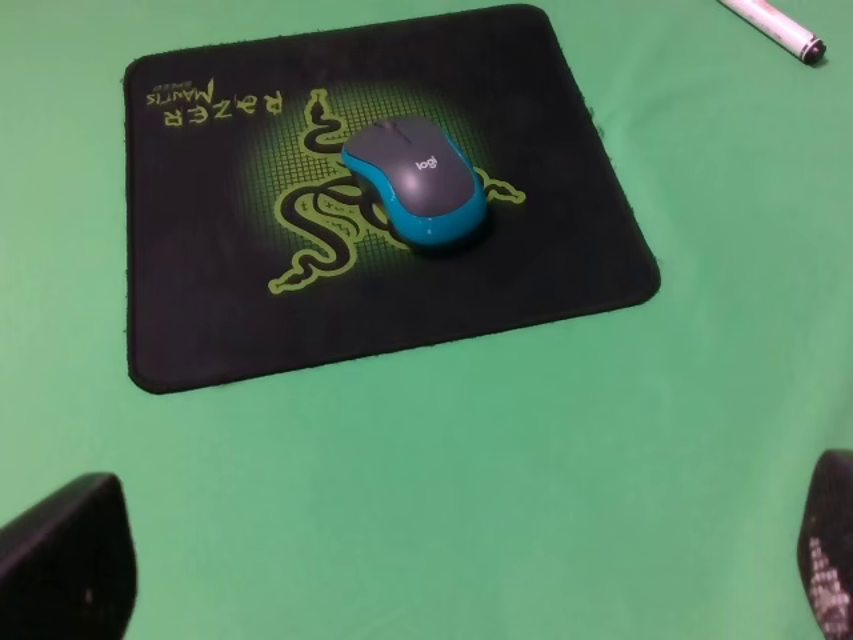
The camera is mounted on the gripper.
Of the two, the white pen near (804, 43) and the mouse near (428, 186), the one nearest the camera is the mouse.
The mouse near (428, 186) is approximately 2in in width.
